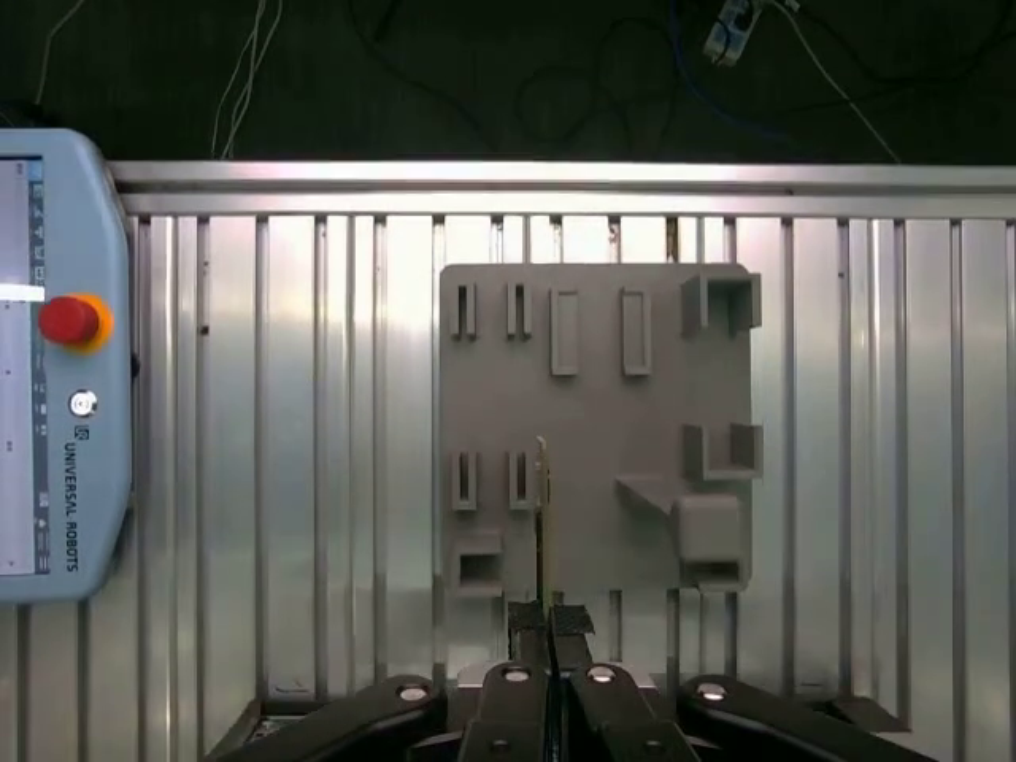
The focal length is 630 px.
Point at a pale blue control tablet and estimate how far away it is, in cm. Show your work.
Pixel: (65, 286)
Edges: (65, 130), (65, 599)
Span in the image = 599 - 130 = 469 px
Physical span ~ 29.2 cm
Distance = focal length * physical span / span in the image = 630 * 29.2 / 469 = 39.2 cm
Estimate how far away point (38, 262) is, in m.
0.390
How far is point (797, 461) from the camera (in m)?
0.428
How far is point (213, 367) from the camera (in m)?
0.422
